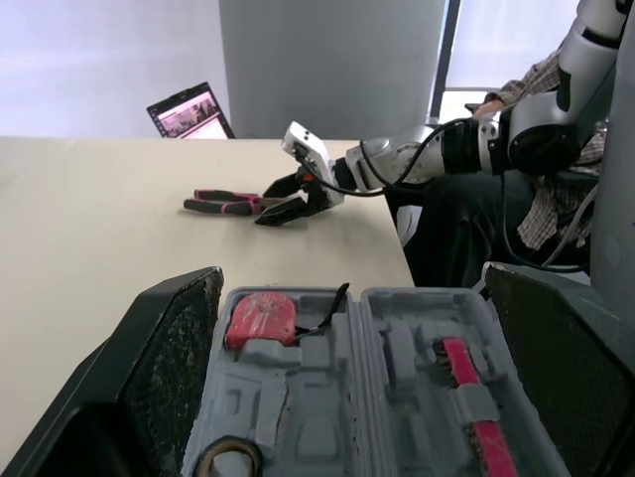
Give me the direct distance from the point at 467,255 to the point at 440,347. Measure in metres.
Just about 0.506 m.
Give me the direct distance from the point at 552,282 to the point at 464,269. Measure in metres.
Just about 0.759 m.
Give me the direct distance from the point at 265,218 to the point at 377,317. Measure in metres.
Just about 0.206 m.
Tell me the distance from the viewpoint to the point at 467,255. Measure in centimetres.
Estimated at 78.6 cm.
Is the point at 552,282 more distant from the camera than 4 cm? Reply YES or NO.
YES
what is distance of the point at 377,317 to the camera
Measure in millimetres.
The depth is 356 mm.
